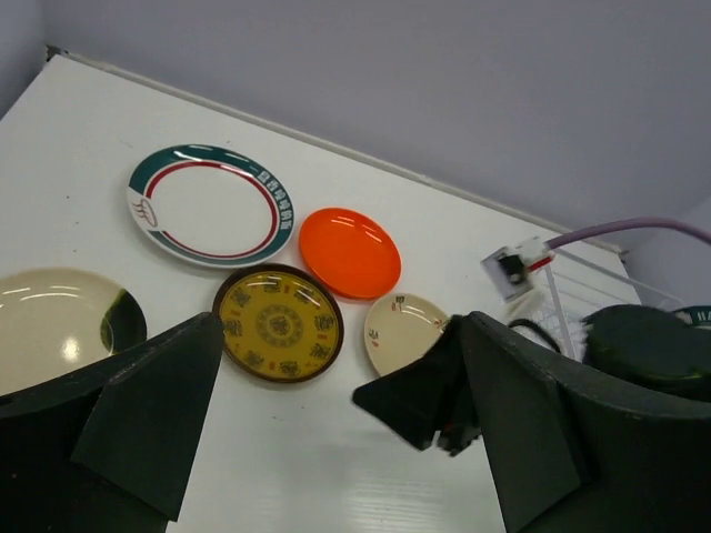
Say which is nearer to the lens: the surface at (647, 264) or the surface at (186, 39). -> the surface at (186, 39)
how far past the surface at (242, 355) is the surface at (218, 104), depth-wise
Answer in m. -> The surface at (218, 104) sits 0.226 m further back.
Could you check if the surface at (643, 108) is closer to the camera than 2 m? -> yes
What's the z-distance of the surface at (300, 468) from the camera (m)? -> About 0.417 m.
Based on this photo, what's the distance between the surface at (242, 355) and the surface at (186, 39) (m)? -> My estimate is 0.470 m.
